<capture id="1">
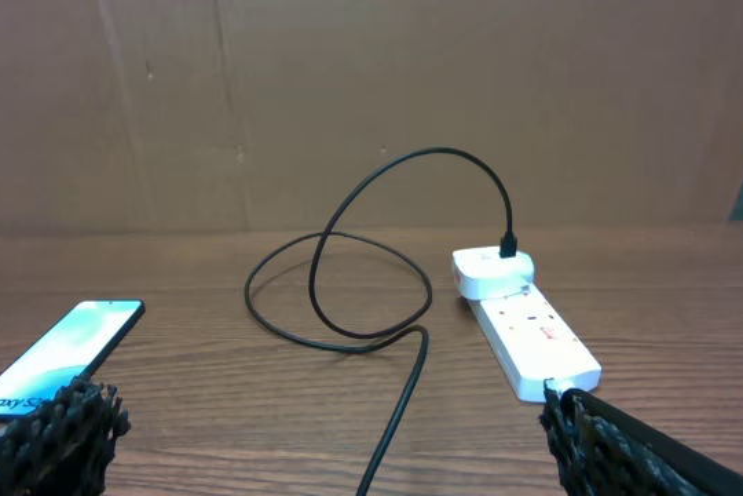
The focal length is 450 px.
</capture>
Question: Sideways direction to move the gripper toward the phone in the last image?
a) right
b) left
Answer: b

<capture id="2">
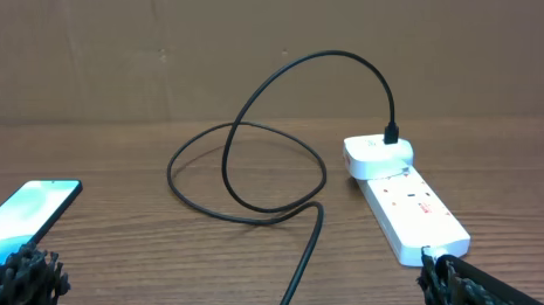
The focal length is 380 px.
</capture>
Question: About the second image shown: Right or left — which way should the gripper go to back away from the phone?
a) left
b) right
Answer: b

